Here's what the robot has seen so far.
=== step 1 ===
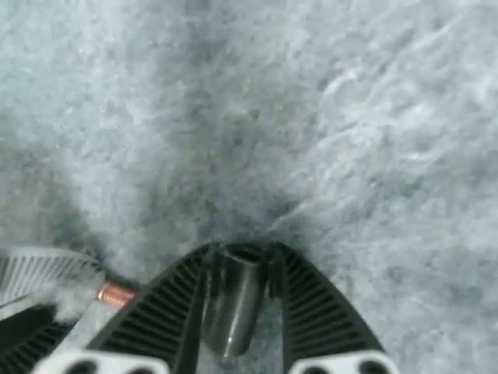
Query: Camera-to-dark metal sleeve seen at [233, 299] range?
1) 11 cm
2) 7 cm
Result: 1)
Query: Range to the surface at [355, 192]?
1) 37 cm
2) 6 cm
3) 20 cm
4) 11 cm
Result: 4)
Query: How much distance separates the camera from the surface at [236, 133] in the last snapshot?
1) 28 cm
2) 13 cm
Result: 2)
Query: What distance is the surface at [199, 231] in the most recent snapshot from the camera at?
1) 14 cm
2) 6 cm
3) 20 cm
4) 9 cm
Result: 1)
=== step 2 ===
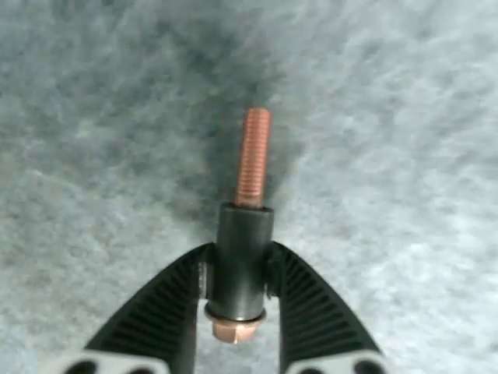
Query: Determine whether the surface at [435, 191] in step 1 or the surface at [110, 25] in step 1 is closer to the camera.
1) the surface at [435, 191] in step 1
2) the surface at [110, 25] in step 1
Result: 1)
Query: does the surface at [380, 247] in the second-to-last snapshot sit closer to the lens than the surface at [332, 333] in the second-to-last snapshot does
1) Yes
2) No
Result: 2)
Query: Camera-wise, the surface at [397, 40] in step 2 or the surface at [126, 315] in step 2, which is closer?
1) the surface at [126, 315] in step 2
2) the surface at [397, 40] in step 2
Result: 1)
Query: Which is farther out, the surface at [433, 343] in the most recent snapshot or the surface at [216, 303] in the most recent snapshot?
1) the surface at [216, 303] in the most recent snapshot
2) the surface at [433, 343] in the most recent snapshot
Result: 2)
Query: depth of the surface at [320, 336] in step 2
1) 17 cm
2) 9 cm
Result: 2)
